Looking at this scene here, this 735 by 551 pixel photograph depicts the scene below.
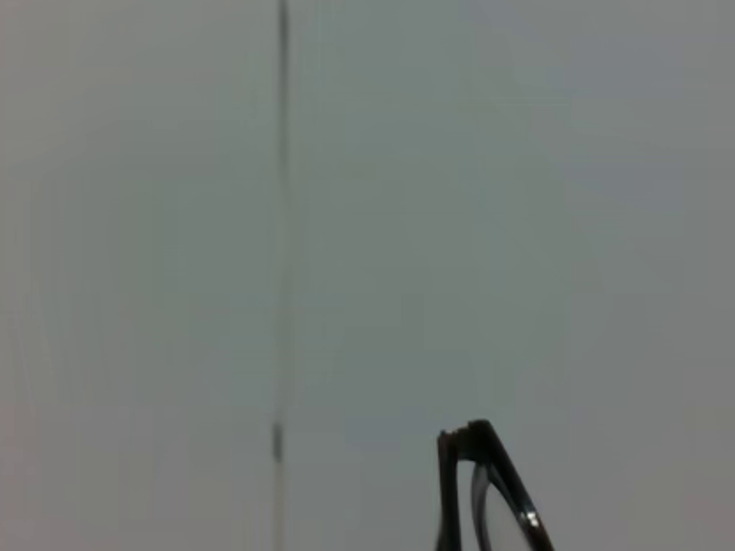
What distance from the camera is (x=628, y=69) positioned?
2.666ft

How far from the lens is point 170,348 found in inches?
29.36

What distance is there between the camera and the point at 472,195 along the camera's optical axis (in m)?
0.789

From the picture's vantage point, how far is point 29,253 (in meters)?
0.744

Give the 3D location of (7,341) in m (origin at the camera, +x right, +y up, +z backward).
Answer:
(-0.246, -0.045, -0.732)

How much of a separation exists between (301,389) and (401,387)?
0.235 ft

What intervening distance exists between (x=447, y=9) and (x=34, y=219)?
0.339 m

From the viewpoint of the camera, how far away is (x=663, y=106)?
813mm

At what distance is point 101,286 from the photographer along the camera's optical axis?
74.6 centimetres

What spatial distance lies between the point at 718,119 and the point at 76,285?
489mm

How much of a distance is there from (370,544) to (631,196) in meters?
0.318

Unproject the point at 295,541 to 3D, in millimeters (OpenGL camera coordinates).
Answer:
(-49, -182, -734)

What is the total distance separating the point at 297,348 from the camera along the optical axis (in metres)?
0.757

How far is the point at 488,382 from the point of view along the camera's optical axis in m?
0.770

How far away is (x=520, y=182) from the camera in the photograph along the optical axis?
79.4 centimetres

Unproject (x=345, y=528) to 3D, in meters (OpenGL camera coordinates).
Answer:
(-0.015, -0.175, -0.740)

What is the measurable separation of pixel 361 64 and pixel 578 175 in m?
0.182

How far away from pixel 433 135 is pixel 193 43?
0.619ft
